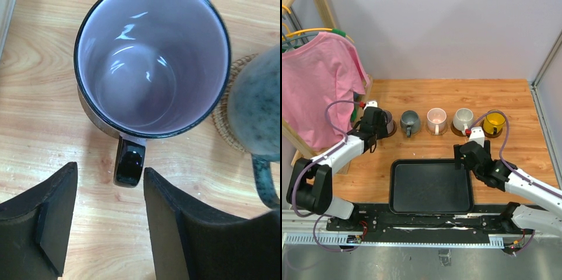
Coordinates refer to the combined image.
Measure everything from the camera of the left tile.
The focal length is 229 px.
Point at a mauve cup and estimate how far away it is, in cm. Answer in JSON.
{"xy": [151, 64], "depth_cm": 20.4}
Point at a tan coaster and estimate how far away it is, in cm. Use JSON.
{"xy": [227, 116], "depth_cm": 20.1}
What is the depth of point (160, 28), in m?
0.17
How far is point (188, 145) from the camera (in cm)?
22.3
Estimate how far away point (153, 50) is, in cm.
19.7
